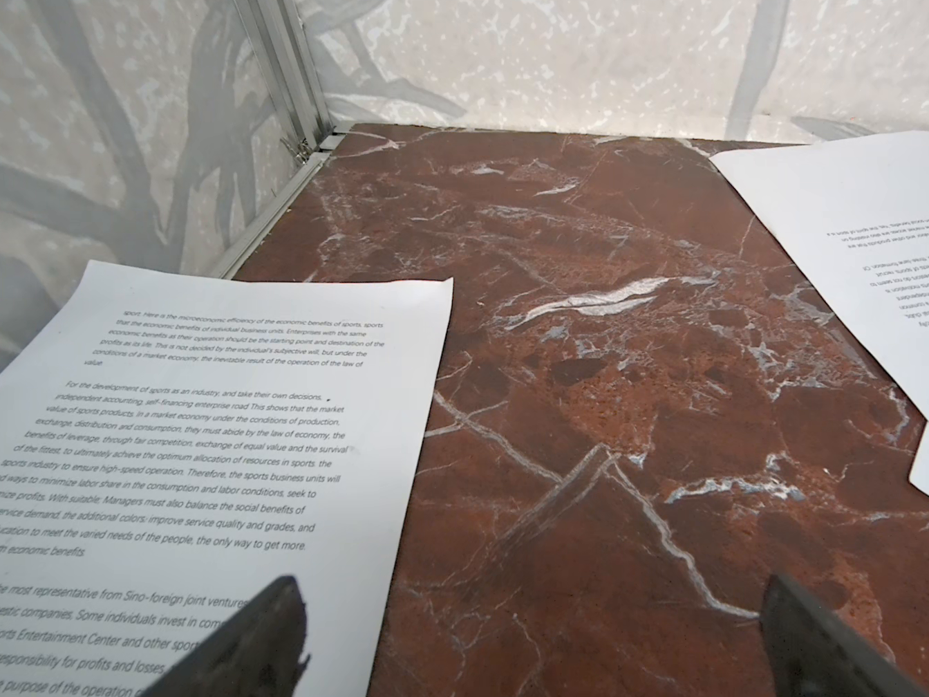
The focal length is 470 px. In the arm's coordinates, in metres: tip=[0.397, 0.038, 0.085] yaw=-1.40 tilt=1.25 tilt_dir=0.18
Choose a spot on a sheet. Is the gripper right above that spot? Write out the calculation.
Sheet: pixel (186, 451)
Spot straight below the gripper: (534, 687)
Error right in the picture: about -0.151 m
Error up in the picture: about 0.082 m
Picture right, in the arm's axes = (cos(yaw), sin(yaw)) = (cos(-1.40), sin(-1.40)) = (0.170, -0.985)
Picture up, in the arm's axes = (-sin(yaw), cos(yaw)) = (0.985, 0.170)
Move = error right * picture right + error up * picture up = -0.151 * (0.170, -0.985) + 0.082 * (0.985, 0.170) = (0.055, 0.163) m
Target = tip + move = (0.397, 0.038) + (0.055, 0.163) = (0.452, 0.201) m
Distance to move = sqrt(0.055^2 + 0.163^2) = 0.172 m
Lined up (within 0.02 m)? 0.172 >= 0.02, so no
